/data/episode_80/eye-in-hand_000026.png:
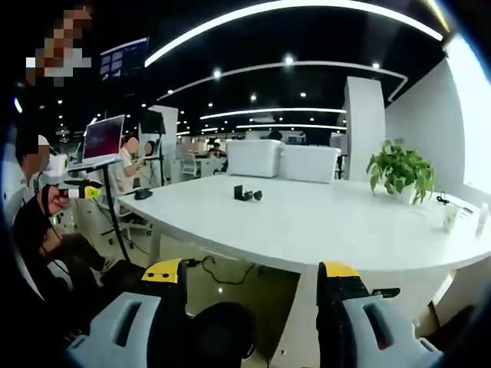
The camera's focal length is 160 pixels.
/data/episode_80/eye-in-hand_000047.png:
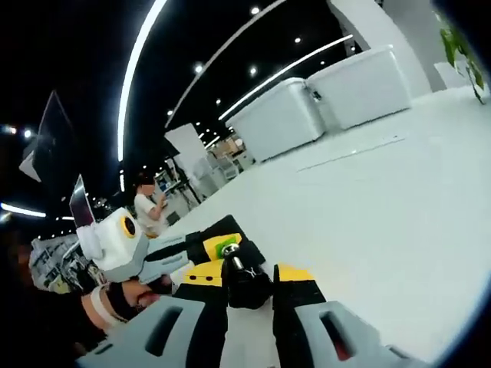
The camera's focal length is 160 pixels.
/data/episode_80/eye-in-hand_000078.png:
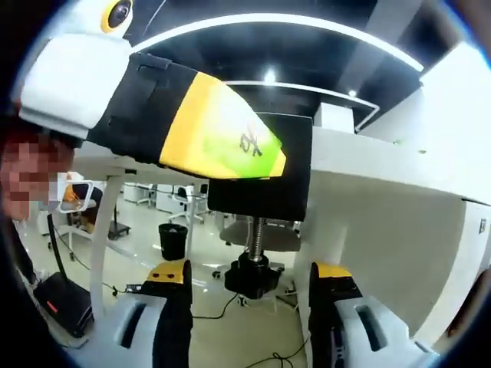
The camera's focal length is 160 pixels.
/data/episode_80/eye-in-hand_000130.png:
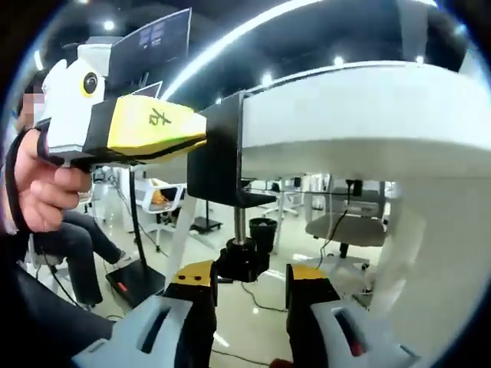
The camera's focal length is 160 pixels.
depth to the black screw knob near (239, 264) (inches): 4
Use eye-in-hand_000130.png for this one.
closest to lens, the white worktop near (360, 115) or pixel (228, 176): white worktop near (360, 115)
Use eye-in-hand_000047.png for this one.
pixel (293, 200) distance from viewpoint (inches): 10
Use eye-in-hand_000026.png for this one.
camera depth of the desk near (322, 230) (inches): 14
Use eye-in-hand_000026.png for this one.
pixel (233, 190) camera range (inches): 32
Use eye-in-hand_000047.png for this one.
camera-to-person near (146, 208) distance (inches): 51
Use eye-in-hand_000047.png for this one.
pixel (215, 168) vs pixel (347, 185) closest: pixel (347, 185)
